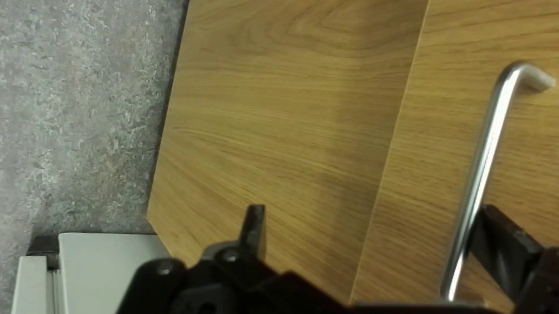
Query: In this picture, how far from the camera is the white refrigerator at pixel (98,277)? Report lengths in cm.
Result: Around 62.6 cm
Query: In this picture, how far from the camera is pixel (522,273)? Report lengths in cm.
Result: Around 12.1 cm
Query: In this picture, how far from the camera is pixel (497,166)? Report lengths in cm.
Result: Around 16.9 cm
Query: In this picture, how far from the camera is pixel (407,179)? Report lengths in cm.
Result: Around 21.3 cm
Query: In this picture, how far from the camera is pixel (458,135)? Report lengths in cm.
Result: Around 18.9 cm
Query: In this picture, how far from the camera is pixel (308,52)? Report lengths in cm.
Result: Around 33.4 cm
